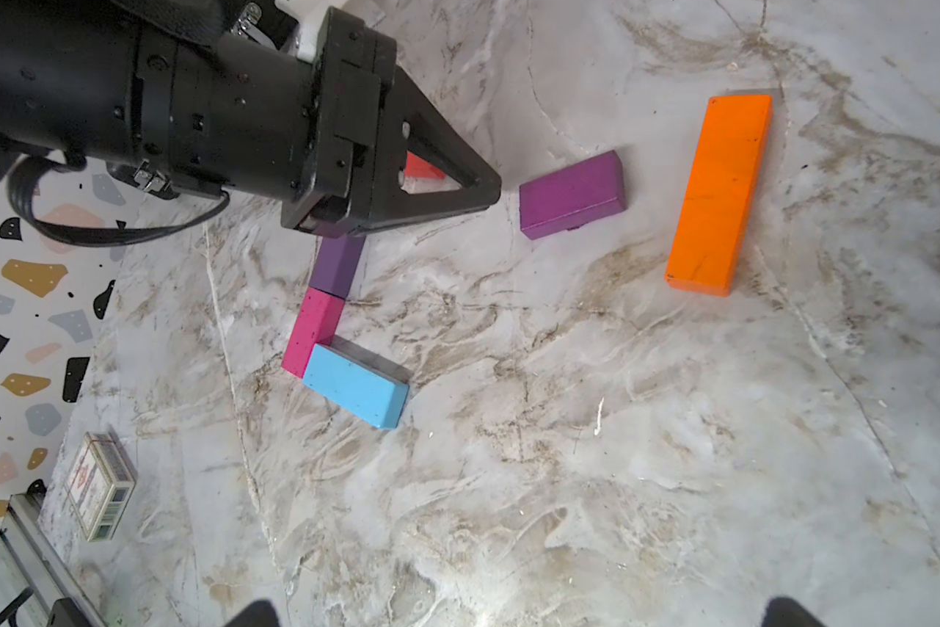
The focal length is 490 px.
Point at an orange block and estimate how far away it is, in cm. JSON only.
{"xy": [702, 263], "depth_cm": 22.8}
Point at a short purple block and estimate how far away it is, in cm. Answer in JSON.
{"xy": [574, 195], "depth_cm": 26.9}
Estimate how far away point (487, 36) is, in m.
0.34
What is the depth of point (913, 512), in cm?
18.7
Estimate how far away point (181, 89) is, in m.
0.18
